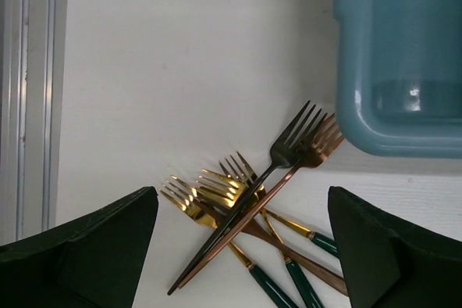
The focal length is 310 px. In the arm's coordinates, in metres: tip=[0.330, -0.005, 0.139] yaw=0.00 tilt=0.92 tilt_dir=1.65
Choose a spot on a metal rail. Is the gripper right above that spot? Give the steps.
Metal rail: pixel (31, 101)
Where the gripper would land: (260, 181)
Offset right in the image ≈ -0.242 m
Offset up in the image ≈ 0.085 m
Image right, in the arm's axes = (cos(yaw), sin(yaw)) = (cos(0.00), sin(0.00)) = (1.000, 0.000)
Image up, in the arm's axes = (-sin(yaw), cos(yaw)) = (0.000, 1.000)
Move = offset right × image right + offset up × image up = -0.242 × (1.000, 0.000) + 0.085 × (0.000, 1.000) = (-0.242, 0.085) m
New position = tip + move = (0.330, -0.005) + (-0.242, 0.085) = (0.088, 0.080) m
Length of the move = √((-0.242)² + 0.085²) = 0.256 m
Lined up (within 0.02 m)? 0.256 ≥ 0.02, so no
